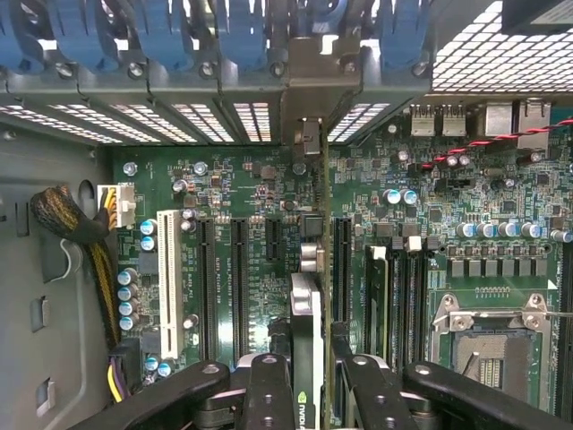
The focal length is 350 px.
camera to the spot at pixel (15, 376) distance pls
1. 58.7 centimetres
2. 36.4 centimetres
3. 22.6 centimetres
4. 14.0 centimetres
4

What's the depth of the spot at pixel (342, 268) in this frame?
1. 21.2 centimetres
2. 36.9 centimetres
1

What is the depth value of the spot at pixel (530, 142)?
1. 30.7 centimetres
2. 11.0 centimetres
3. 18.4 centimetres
3

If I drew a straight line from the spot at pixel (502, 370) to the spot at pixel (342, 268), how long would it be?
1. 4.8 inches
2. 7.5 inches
1

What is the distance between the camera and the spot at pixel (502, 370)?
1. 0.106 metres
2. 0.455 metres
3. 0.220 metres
3

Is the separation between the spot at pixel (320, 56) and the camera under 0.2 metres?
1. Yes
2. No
1

